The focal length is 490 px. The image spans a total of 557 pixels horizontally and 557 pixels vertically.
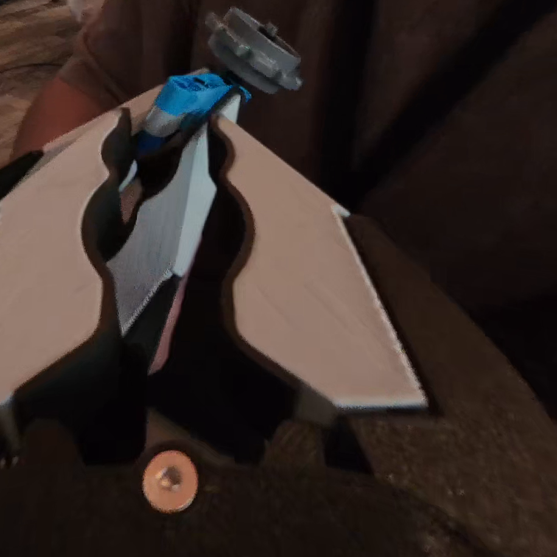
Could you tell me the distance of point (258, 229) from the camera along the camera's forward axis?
93mm

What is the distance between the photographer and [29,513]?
0.169 ft

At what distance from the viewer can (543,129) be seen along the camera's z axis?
0.281 m

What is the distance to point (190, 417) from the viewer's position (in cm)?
31.0

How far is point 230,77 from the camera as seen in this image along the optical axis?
163 mm

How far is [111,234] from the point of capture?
0.334 ft

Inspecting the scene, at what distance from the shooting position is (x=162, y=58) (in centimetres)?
34.0

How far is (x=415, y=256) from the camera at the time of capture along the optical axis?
361mm

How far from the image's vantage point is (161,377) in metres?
0.314
